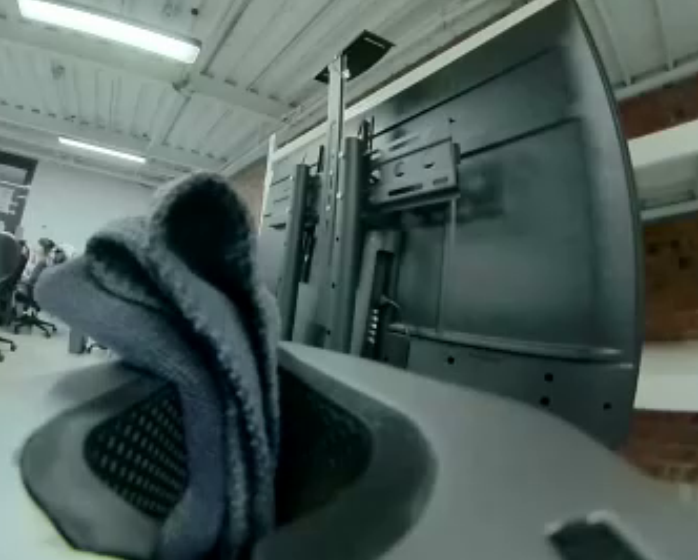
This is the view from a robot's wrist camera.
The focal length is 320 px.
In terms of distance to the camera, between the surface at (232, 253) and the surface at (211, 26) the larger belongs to the surface at (211, 26).
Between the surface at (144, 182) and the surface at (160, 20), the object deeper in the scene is the surface at (144, 182).
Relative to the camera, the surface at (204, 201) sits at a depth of 0.07 meters.
